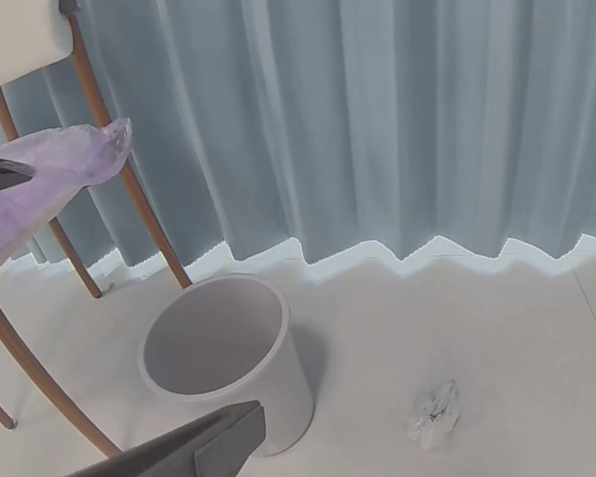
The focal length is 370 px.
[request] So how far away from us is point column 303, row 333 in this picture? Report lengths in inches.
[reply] The camera is 31.8 inches from point column 303, row 333.
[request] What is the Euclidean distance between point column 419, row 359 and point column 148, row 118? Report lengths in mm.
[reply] Looks like 790 millimeters.
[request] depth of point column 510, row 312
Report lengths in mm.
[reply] The camera is 686 millimeters from point column 510, row 312.
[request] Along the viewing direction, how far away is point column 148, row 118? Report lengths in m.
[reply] 0.868 meters.
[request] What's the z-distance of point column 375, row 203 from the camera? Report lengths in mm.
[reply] About 856 millimeters.
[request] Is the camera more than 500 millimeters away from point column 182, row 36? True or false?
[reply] true
